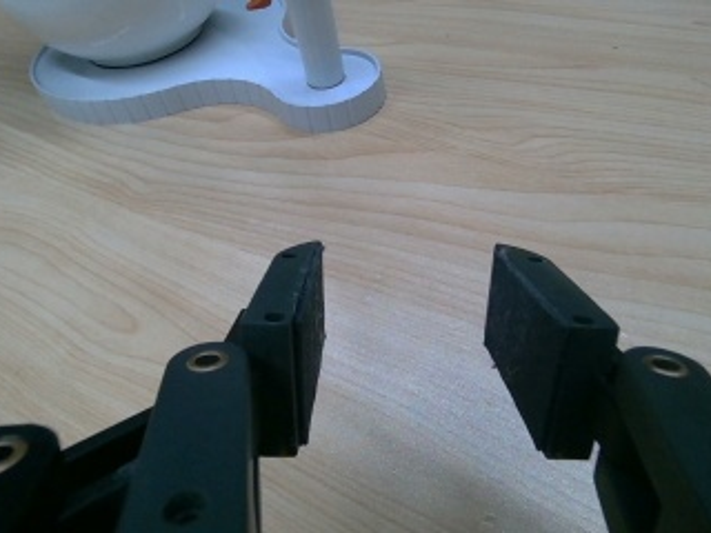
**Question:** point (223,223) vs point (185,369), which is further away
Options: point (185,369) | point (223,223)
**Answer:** point (223,223)

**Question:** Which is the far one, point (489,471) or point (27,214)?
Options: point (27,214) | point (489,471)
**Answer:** point (27,214)

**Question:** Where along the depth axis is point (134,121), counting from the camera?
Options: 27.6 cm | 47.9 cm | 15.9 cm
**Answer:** 27.6 cm

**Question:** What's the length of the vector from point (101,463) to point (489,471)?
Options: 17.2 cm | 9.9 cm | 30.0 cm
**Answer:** 9.9 cm

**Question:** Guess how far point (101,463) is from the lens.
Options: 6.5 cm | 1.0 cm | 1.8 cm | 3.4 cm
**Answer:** 6.5 cm

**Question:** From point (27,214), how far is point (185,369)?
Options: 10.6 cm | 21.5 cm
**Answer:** 21.5 cm

